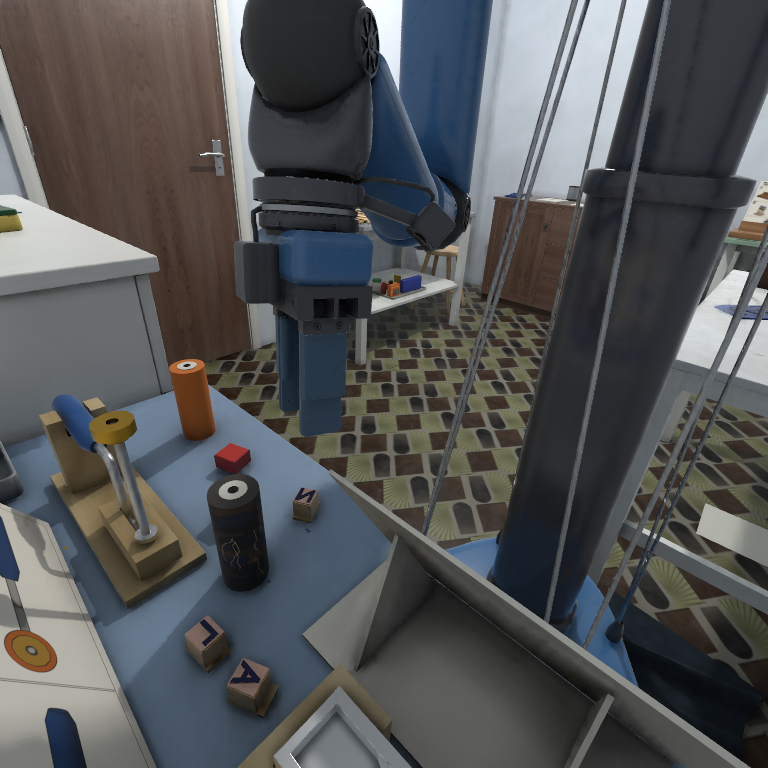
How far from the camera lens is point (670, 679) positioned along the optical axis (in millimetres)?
1036

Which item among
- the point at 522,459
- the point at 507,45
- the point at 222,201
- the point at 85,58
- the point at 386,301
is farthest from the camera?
the point at 507,45

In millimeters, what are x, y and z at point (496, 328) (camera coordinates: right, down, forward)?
(793, -391, 3057)

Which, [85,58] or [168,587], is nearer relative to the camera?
[168,587]

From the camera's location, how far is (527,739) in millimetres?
291

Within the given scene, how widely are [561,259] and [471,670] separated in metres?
3.15

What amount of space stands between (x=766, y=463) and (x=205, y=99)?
287.8 centimetres

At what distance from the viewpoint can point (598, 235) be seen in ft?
1.80

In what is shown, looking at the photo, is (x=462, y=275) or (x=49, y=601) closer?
(x=49, y=601)

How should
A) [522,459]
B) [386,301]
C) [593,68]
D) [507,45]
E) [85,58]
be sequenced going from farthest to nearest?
[507,45], [593,68], [386,301], [85,58], [522,459]

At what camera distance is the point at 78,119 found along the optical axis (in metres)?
1.63

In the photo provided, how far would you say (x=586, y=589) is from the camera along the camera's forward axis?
3.100ft

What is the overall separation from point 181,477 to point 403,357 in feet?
6.93

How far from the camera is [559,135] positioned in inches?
124.29

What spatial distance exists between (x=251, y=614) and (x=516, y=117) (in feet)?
12.69

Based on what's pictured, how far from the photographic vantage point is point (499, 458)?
1.77m

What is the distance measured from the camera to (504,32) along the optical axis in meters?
3.18

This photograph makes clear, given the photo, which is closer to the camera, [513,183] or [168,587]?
[168,587]

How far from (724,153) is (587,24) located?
130.76 inches

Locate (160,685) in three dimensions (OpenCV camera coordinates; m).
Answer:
(-0.161, 0.217, 0.312)

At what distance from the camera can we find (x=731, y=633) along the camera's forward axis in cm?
115.7

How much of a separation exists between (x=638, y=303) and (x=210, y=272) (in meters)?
2.12

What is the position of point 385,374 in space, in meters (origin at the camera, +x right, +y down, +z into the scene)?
(0.008, -0.052, 2.368)
